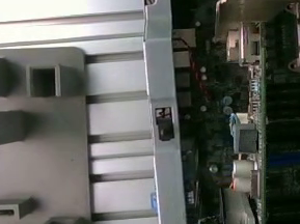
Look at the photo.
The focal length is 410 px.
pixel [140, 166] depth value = 0.415 m
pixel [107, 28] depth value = 0.416 m
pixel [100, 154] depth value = 0.422 m
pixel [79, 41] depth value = 0.422 m
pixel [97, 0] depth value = 0.417 m
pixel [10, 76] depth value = 0.429 m
